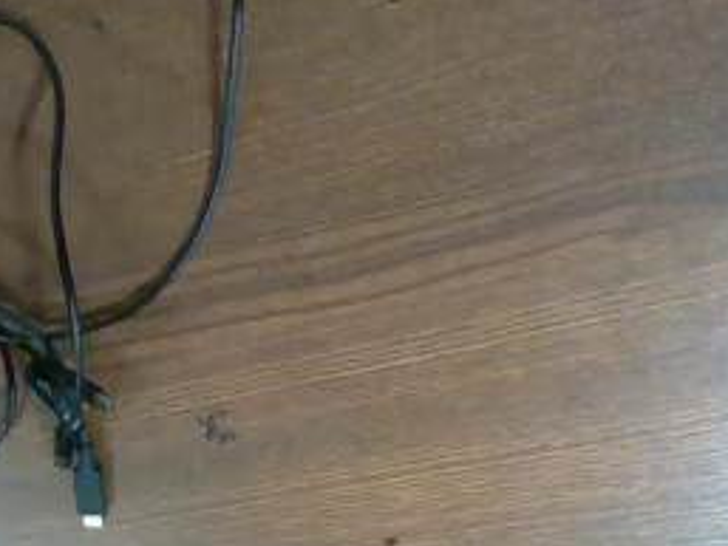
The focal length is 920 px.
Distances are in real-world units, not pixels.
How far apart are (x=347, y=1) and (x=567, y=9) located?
2.85 inches

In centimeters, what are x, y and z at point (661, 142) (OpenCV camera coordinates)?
(9.7, -4.2, 32.2)

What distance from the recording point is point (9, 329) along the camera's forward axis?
0.37 meters

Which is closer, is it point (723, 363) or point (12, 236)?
point (723, 363)

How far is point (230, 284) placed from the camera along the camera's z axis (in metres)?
0.35

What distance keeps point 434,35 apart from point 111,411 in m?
0.19

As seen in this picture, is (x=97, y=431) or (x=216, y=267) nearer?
(x=216, y=267)

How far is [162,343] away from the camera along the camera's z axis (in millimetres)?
363

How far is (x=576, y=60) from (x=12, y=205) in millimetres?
217

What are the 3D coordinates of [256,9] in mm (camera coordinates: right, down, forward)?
(-39, -92, 330)

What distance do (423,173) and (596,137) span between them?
0.191 ft

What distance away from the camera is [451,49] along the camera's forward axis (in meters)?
0.33

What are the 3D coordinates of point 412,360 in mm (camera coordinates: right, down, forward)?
(17, 34, 351)

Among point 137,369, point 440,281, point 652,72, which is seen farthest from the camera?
point 137,369

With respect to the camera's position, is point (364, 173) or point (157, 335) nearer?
point (364, 173)

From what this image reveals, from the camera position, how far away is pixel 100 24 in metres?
0.34

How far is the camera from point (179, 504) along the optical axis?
0.38 m

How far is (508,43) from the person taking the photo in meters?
0.32

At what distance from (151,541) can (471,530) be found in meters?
0.14

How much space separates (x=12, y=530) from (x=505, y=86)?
0.924ft

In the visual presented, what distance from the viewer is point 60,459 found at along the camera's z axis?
37.9 cm

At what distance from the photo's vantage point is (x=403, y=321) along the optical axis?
34.8cm

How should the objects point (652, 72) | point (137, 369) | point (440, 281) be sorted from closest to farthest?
point (652, 72) → point (440, 281) → point (137, 369)
